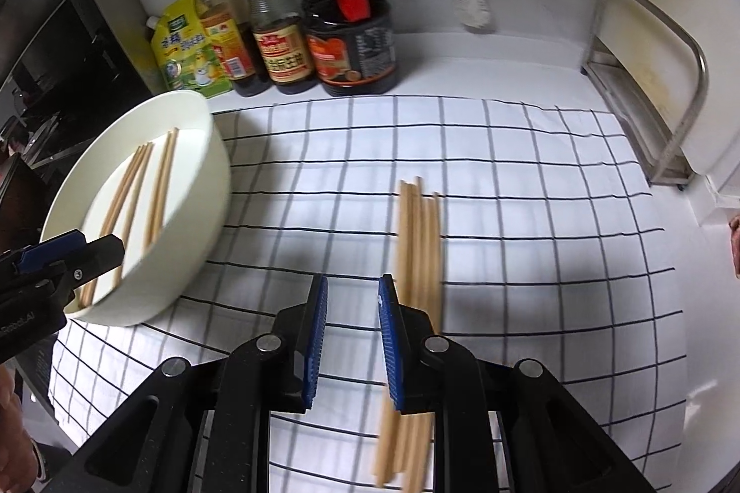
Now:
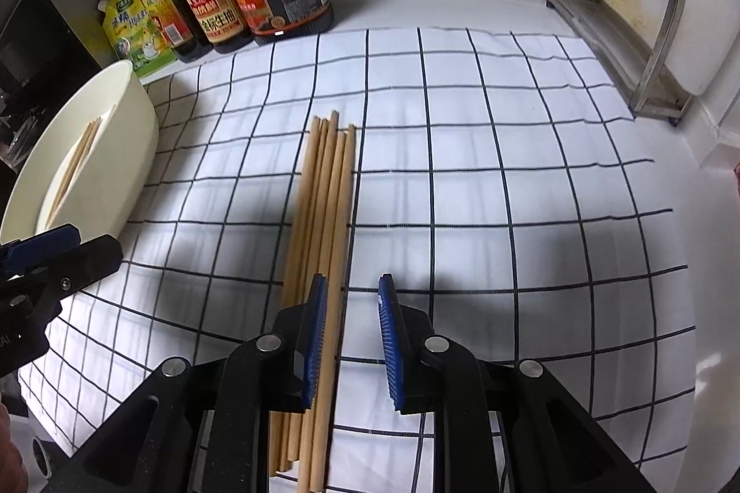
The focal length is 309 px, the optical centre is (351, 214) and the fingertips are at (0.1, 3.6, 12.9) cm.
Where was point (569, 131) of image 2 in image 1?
[602, 204]
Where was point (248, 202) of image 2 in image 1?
[343, 256]
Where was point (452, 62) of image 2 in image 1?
[513, 137]
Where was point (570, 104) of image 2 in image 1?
[603, 180]
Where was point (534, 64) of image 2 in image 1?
[576, 141]
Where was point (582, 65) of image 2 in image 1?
[613, 142]
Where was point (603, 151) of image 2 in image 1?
[625, 222]
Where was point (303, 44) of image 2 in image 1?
[380, 103]
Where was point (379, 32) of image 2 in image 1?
[451, 101]
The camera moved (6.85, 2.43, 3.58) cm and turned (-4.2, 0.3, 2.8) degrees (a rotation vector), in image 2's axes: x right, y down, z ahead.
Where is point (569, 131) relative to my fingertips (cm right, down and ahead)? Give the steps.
In image 1: (602, 204)
Lens distortion: too large to triangulate
Estimated depth ~ 17.3 cm
Right of the camera ~ 15.4 cm
Down from the camera ~ -5.9 cm
From the fingertips = (right, down, depth) - fingertips = (15.4, -5.9, 17.3) - (0.1, 3.6, 12.9) = (15.3, -9.5, 4.4) cm
Would closing now pinch that exact spot? no
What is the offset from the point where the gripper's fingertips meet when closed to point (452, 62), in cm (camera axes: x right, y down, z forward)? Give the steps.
In image 1: (513, 137)
Lens distortion: too large to triangulate
Estimated depth ~ 22.1 cm
Right of the camera ~ 8.2 cm
Down from the camera ~ -12.5 cm
From the fingertips = (right, down, depth) - fingertips = (8.2, -12.5, 22.1) - (0.1, 3.6, 12.9) = (8.1, -16.1, 9.2) cm
Would closing now pinch that exact spot? no
